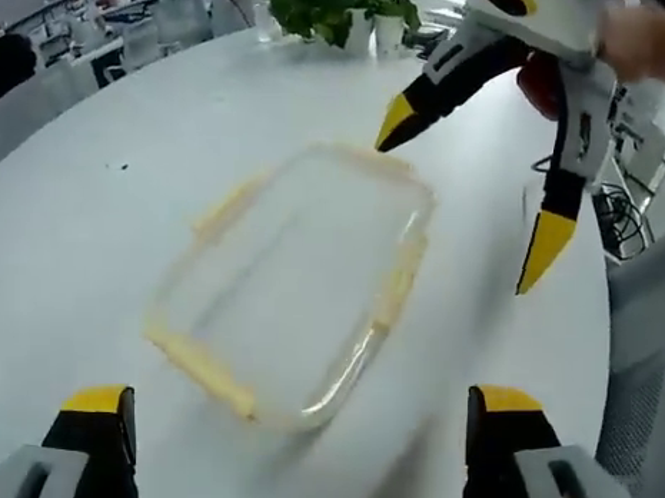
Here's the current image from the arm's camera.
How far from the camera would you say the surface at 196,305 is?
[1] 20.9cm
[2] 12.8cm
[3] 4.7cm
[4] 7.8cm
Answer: 1
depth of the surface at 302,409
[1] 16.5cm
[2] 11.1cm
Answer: 1
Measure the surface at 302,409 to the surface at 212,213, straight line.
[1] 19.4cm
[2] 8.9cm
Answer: 1
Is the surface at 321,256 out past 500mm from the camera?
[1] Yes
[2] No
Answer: 2
